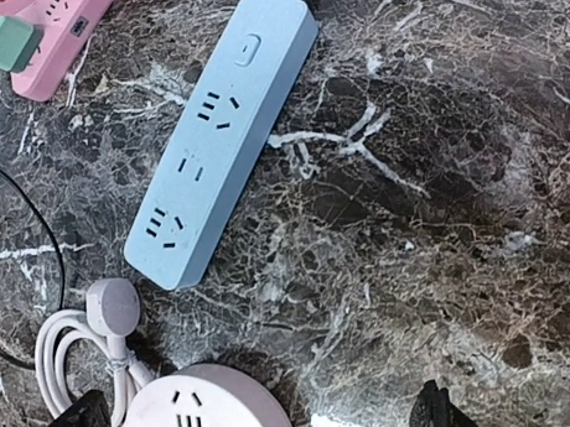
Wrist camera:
What's the camera's distance to the spot at pixel (83, 366)?
1: 4.7 in 2: 7.1 in 3: 10.7 in
Answer:
3: 10.7 in
Looking at this photo, what's the depth of the spot at pixel (195, 71)?
1: 2.3 in 2: 21.7 in 3: 4.8 in 4: 10.2 in
Answer:
4: 10.2 in
Which one is closer to the lens, the spot at pixel (387, 339) or the spot at pixel (63, 207), in this image?
1: the spot at pixel (63, 207) 2: the spot at pixel (387, 339)
Answer:
2: the spot at pixel (387, 339)
Is the spot at pixel (203, 193) more remote from the camera than the spot at pixel (42, 381)?
1: No 2: Yes
Answer:
1: No
I want to know how far the spot at pixel (483, 318) is from the camera.
1: 5.2 in 2: 7.4 in
Answer:
2: 7.4 in
